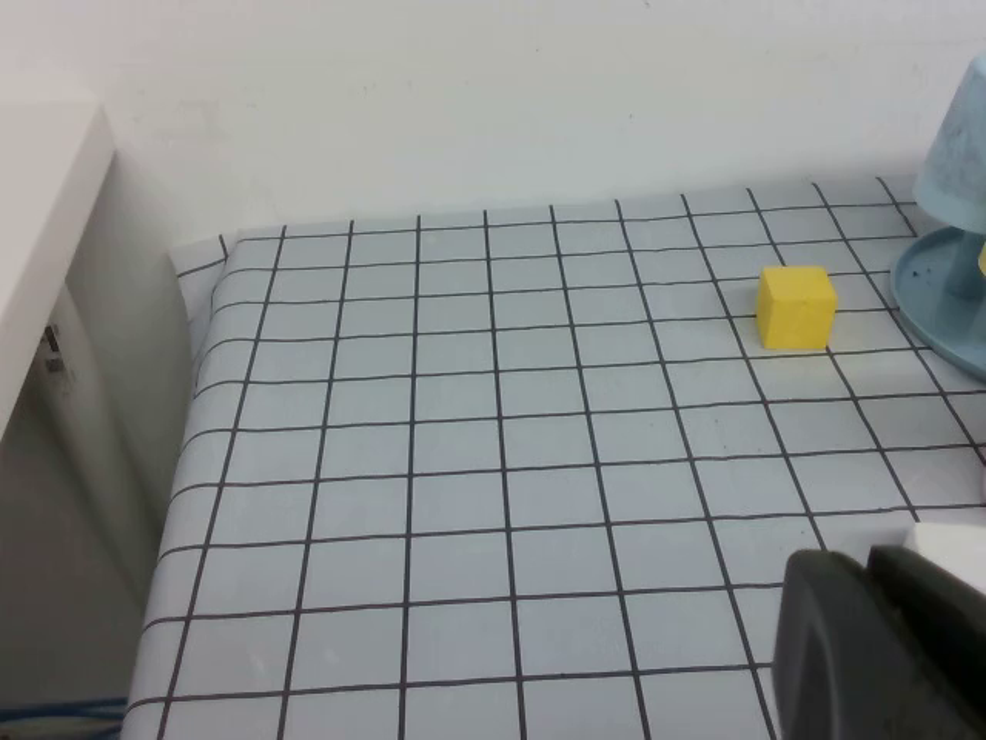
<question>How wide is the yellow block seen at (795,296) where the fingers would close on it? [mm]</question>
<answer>Approximately 48 millimetres</answer>
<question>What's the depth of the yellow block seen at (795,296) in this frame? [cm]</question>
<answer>Approximately 58.8 centimetres</answer>
